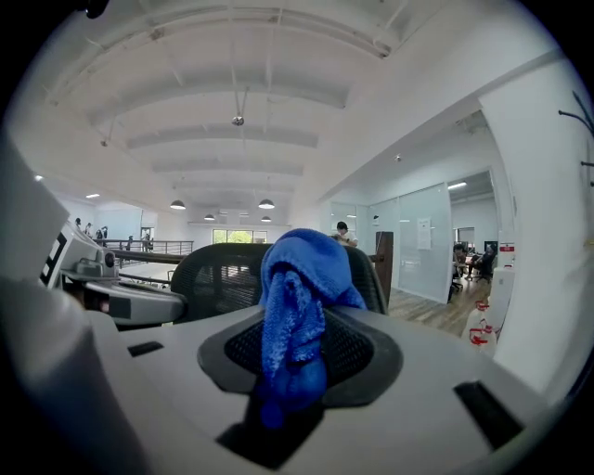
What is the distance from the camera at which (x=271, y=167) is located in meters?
4.159

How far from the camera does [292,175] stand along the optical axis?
4.551 metres

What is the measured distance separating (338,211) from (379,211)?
3.993 feet

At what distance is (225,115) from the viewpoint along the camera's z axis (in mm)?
2229

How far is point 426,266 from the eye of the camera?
93.07 inches

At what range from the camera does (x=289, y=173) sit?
4446mm

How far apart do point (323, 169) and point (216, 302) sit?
324.7 centimetres

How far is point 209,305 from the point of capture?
0.198 m

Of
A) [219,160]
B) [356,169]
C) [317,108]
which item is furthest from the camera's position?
[219,160]

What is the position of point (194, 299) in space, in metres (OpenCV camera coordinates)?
(-0.190, 0.114, 0.204)

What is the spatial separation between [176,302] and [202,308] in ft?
0.390

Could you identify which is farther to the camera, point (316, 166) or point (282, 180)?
point (282, 180)

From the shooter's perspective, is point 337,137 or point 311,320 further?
point 337,137

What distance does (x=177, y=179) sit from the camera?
400.8cm

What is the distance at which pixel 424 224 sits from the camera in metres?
2.445

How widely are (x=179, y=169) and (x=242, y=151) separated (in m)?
2.514

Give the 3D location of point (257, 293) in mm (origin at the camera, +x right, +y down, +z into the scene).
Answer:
(-63, 85, 194)
